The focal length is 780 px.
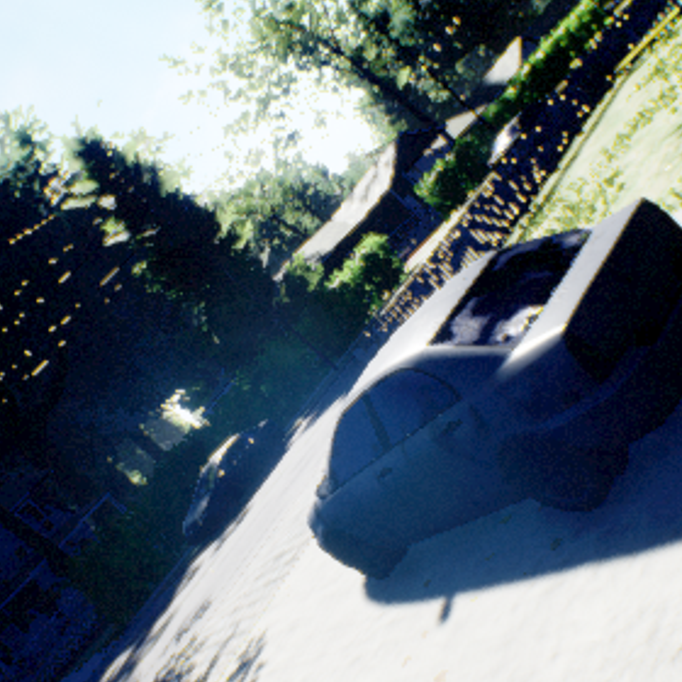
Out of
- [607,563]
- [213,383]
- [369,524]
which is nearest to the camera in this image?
[607,563]

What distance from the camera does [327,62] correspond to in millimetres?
78100

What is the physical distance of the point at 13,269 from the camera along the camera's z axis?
2157 inches

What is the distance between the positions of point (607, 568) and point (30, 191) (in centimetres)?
5353

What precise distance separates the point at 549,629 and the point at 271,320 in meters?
36.8

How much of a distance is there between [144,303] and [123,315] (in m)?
2.15

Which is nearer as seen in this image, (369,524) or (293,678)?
(369,524)

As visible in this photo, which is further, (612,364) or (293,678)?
(293,678)

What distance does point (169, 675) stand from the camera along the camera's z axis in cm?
1300

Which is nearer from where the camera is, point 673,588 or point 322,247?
point 673,588

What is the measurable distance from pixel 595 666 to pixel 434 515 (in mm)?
2525

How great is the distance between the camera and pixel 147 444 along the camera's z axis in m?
74.2

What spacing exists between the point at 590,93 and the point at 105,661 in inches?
896

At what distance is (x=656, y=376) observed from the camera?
4.78 meters

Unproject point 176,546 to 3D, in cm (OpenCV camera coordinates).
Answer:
(-607, 754, 2798)

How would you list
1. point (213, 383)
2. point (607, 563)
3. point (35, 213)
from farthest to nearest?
point (213, 383) → point (35, 213) → point (607, 563)

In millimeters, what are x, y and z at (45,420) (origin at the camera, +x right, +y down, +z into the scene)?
(-23323, 6222, 59485)

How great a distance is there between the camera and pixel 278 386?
112 feet

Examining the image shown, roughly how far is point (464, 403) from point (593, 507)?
110 cm

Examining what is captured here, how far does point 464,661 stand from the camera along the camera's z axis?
5.23m

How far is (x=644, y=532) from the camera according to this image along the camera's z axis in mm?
4668

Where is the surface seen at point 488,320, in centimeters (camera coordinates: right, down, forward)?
(100, -14, 549)

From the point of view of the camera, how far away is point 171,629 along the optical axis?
16899 millimetres
